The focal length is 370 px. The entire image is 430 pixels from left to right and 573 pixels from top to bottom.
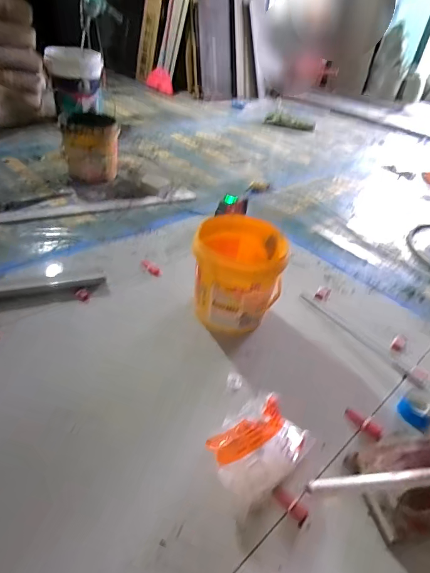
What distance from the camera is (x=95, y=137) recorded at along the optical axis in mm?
1555

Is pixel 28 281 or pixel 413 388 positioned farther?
pixel 28 281

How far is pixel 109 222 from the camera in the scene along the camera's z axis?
1357 mm

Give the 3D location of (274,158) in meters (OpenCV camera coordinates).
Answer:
(0.344, -0.740, 2.149)

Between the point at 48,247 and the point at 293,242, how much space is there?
89.2 cm

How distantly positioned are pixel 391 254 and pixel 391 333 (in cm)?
50.3

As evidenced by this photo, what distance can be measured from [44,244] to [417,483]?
4.114ft

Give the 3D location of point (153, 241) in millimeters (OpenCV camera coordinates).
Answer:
(-216, -158, 1308)

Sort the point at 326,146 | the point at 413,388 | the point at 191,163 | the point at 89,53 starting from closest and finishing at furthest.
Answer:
1. the point at 413,388
2. the point at 191,163
3. the point at 89,53
4. the point at 326,146

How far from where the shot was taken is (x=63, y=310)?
40.44 inches

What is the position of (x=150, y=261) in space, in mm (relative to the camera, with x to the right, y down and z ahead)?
(-213, -83, 1217)

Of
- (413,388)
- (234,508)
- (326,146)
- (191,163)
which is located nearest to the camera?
(234,508)

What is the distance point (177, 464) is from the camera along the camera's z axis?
0.69 m

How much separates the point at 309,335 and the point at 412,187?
1.52m

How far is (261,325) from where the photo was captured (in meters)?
1.02

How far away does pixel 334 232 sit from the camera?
59.68 inches

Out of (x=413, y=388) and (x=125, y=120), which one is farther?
(x=125, y=120)

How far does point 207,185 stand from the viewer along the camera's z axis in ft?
6.03

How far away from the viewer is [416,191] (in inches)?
81.04

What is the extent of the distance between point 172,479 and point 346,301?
2.587 feet

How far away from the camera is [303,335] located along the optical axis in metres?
1.03

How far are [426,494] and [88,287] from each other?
92.9 centimetres

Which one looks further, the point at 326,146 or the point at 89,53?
the point at 326,146
